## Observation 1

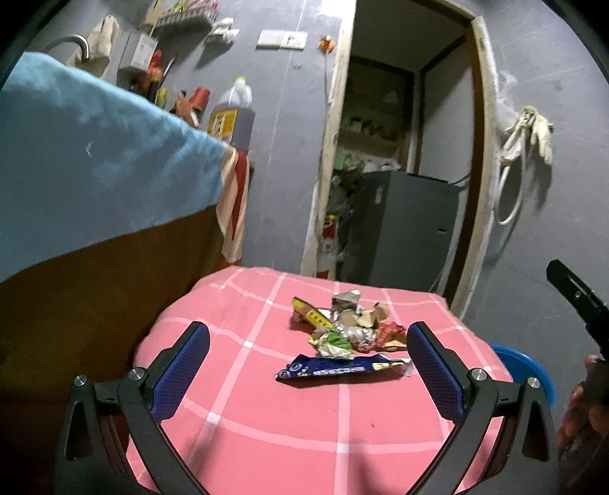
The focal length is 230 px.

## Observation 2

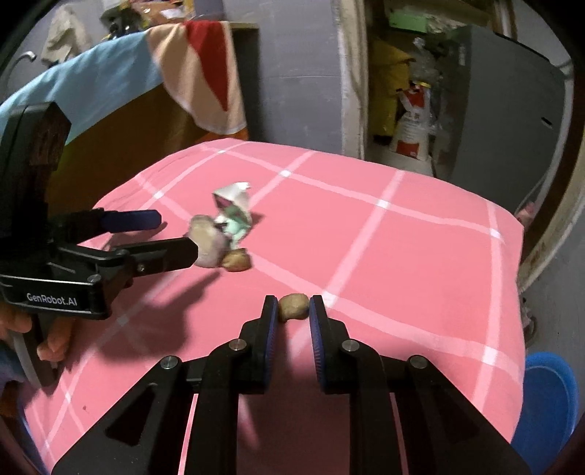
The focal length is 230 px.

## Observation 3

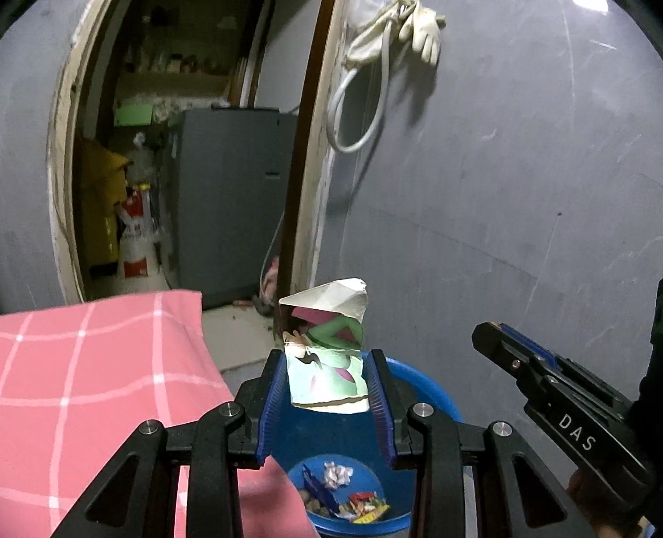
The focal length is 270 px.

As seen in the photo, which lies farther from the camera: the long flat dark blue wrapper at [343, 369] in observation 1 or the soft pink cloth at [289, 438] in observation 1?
the long flat dark blue wrapper

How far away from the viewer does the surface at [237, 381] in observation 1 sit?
18.6 cm

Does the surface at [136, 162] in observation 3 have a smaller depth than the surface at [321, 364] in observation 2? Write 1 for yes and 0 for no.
0

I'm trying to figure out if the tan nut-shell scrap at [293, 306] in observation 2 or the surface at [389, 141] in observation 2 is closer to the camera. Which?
the tan nut-shell scrap at [293, 306] in observation 2

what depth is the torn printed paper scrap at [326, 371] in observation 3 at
11.8 cm

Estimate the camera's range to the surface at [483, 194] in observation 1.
76.6 cm

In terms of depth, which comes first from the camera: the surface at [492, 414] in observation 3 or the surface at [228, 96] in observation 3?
the surface at [492, 414] in observation 3

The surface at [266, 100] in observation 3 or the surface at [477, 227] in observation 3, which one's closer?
the surface at [477, 227] in observation 3

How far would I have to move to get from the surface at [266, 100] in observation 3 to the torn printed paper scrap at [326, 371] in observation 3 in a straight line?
163.2 cm

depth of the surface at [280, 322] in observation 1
29.9 cm

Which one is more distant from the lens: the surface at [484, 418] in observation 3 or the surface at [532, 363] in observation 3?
the surface at [484, 418] in observation 3

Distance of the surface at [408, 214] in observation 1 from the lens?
112.0 cm

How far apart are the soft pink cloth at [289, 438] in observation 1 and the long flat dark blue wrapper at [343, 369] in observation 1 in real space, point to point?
8.4 cm

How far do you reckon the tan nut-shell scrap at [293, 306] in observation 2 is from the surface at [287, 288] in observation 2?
2.0 cm

